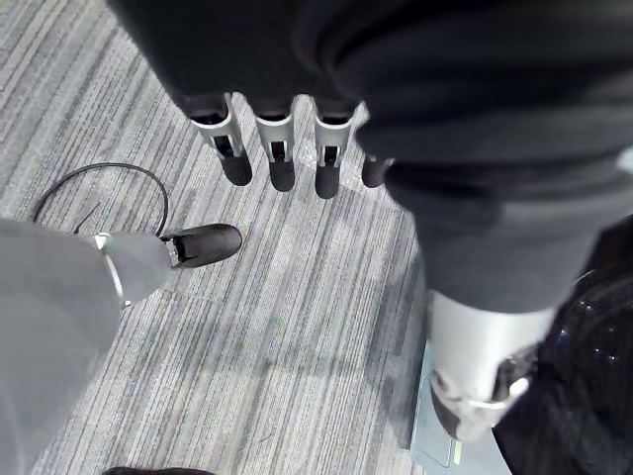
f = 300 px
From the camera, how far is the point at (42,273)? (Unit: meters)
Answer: 0.159
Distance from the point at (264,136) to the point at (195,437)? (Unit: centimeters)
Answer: 55.5
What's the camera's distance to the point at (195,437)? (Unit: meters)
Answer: 0.505
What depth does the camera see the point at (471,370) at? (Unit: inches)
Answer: 4.9
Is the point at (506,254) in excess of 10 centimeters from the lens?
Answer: no
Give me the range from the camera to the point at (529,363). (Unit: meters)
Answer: 0.125
